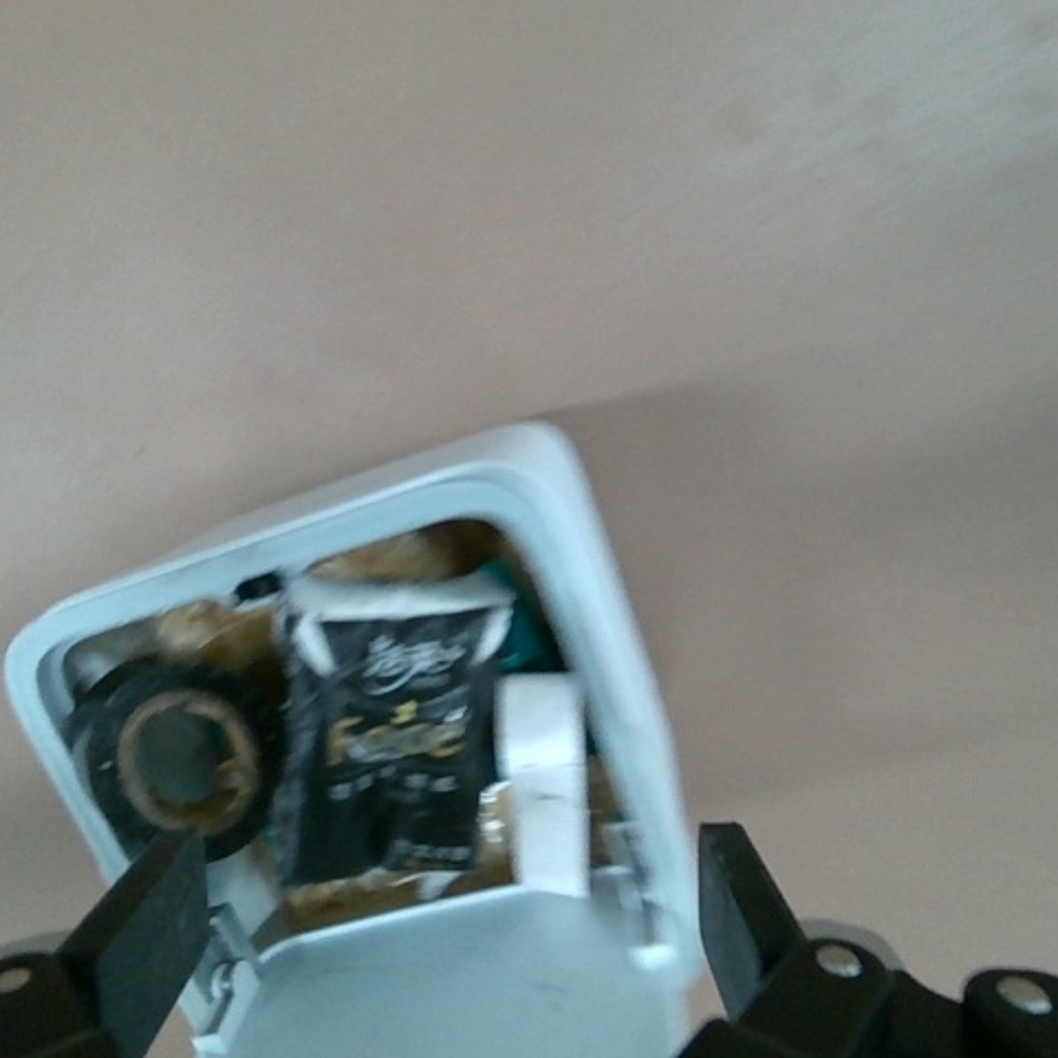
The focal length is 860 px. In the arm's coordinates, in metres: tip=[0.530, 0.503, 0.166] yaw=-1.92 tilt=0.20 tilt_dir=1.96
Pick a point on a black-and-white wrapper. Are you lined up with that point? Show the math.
Black-and-white wrapper: at (386, 750)
Spot straight below the gripper: (513, 669)
Error right in the image ≈ -0.035 m
Error up in the image ≈ -0.022 m
Image right, in the arm's axes = (cos(yaw), sin(yaw)) = (cos(-1.92), sin(-1.92)) = (-0.342, -0.940)
Image up, in the arm's axes = (-sin(yaw), cos(yaw)) = (0.940, -0.342)
Move = error right · image right + error up · image up = -0.035 · (-0.342, -0.940) + (-0.022) · (0.940, -0.342) = (-0.009, 0.040) m
Goal = tip + move = (0.530, 0.503) + (-0.009, 0.040) = (0.521, 0.543) m
Length of the move = √((-0.009)² + 0.040²) = 0.041 m
Lined up (within 0.02 m)? 0.041 ≥ 0.02, so no
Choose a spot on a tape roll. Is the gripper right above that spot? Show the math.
Tape roll: at (175, 759)
Spot straight below the gripper: (513, 669)
Error right in the image ≈ -0.094 m
Error up in the image ≈ -0.023 m
Image right, in the arm's axes = (cos(yaw), sin(yaw)) = (cos(-1.92), sin(-1.92)) = (-0.342, -0.940)
Image up, in the arm's axes = (-sin(yaw), cos(yaw)) = (0.940, -0.342)
Move = error right · image right + error up · image up = -0.094 · (-0.342, -0.940) + (-0.023) · (0.940, -0.342) = (0.011, 0.096) m
Goal = tip + move = (0.530, 0.503) + (0.011, 0.096) = (0.541, 0.599) m
Length of the move = √(0.011² + 0.096²) = 0.097 m
Lined up (within 0.02 m)? 0.097 ≥ 0.02, so no
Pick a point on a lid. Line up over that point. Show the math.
Lid: at (463, 992)
Spot straight below the gripper: (513, 669)
Error right in the image ≈ -0.013 m
Error up in the image ≈ -0.094 m
Image right, in the arm's axes = (cos(yaw), sin(yaw)) = (cos(-1.92), sin(-1.92)) = (-0.342, -0.940)
Image up, in the arm's axes = (-sin(yaw), cos(yaw)) = (0.940, -0.342)
Move = error right · image right + error up · image up = -0.013 · (-0.342, -0.940) + (-0.094) · (0.940, -0.342) = (-0.084, 0.044) m
Goal = tip + move = (0.530, 0.503) + (-0.084, 0.044) = (0.446, 0.547) m
Length of the move = √((-0.084)² + 0.044²) = 0.095 m
Lined up before the move (within 0.02 m)? 0.095 ≥ 0.02, so no
